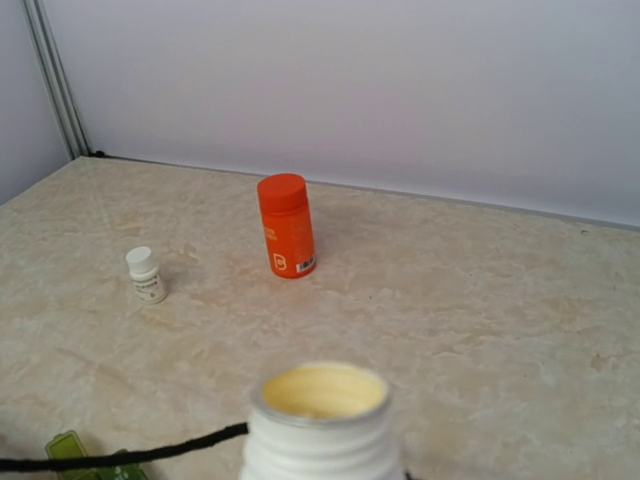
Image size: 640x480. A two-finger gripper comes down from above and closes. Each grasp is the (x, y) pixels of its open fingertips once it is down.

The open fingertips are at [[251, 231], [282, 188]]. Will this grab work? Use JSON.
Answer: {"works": true}

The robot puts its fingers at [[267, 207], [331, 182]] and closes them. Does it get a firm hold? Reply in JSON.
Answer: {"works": false, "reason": "finger_hits_object"}

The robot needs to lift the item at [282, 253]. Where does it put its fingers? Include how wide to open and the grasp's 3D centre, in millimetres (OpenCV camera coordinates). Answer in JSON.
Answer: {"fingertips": [[251, 215], [318, 204]], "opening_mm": 73, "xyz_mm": [-32, -32, 542]}

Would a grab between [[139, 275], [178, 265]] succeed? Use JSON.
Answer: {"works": false, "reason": "finger_hits_object"}

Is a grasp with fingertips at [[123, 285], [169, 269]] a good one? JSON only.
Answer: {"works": true}

